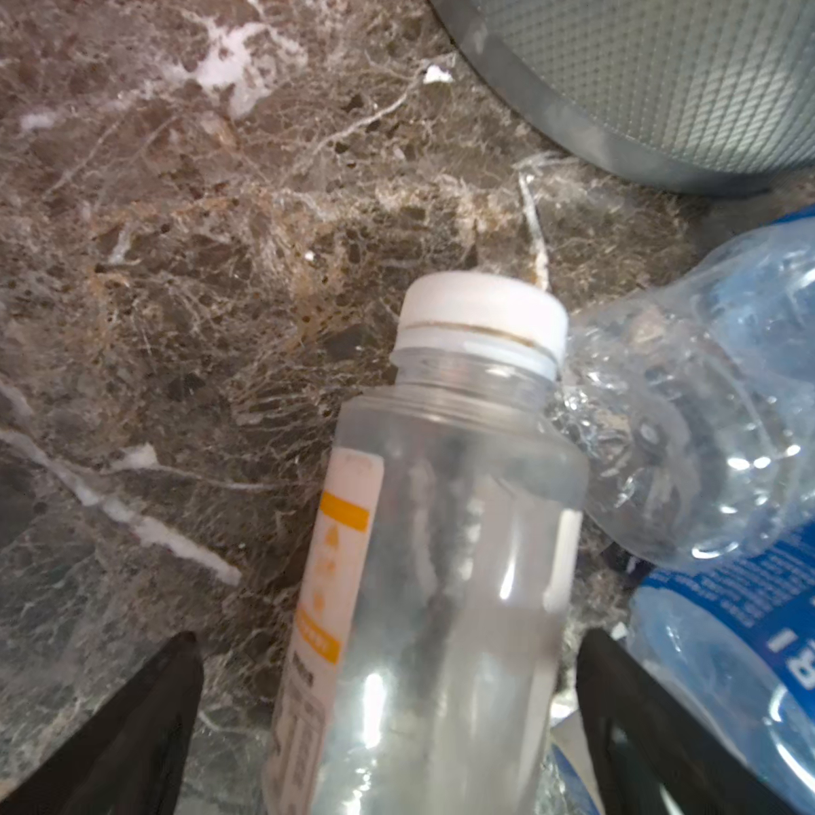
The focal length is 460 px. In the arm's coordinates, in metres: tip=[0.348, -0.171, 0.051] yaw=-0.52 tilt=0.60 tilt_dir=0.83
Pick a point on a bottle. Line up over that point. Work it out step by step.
Bottle: pixel (409, 720)
Where the gripper would land: (381, 657)
Error right in the image: about 0.003 m
Error up in the image: about -0.005 m
Image right, in the arm's axes = (cos(yaw), sin(yaw)) = (cos(-0.52), sin(-0.52)) = (0.868, -0.497)
Image up, in the arm's axes = (-sin(yaw), cos(yaw)) = (0.497, 0.868)
Move = error right * image right + error up * image up = 0.003 * (0.868, -0.497) + (-0.005) * (0.497, 0.868) = (0.000, -0.006) m
New position = tip + move = (0.348, -0.171) + (0.000, -0.006) = (0.348, -0.177) m
Length of the move = sqrt(0.000^2 + (-0.006)^2) = 0.006 m
Already lined up (within 0.02 m)? 0.006 < 0.02, so yes
